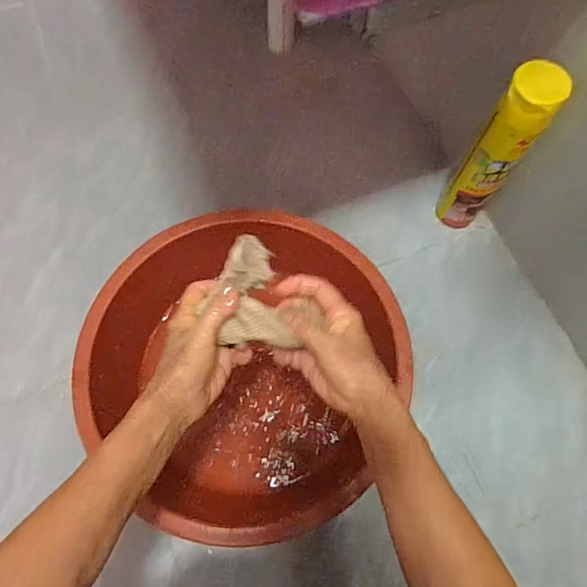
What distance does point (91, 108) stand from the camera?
2.533ft

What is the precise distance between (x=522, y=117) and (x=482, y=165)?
88mm

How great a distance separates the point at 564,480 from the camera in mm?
582

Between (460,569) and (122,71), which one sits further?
(122,71)

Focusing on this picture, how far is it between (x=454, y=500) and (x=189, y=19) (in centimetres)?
89.7

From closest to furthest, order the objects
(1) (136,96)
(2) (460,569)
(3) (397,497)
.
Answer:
(2) (460,569) < (3) (397,497) < (1) (136,96)

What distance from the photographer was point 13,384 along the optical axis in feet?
2.042

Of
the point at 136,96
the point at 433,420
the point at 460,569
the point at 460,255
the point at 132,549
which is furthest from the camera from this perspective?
the point at 136,96

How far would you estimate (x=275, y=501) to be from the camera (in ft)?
1.837

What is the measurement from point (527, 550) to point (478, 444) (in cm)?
13.3

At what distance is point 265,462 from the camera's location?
1.893ft

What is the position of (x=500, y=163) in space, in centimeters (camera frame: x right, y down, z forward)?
(26.6, -16.8, 56.3)

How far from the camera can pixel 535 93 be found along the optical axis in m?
0.475

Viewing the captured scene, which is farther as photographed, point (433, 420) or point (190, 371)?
point (433, 420)

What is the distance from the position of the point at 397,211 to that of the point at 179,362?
1.626 ft

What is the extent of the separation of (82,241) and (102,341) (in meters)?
0.252

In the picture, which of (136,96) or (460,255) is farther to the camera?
(136,96)

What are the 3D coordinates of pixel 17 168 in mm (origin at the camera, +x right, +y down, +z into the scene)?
(-466, -211, 740)

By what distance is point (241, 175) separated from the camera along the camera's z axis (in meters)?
0.769

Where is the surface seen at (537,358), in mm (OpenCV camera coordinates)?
(344, 91, 621)

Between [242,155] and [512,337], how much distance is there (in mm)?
528

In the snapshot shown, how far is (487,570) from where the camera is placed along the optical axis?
0.975ft

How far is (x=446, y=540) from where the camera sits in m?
0.305
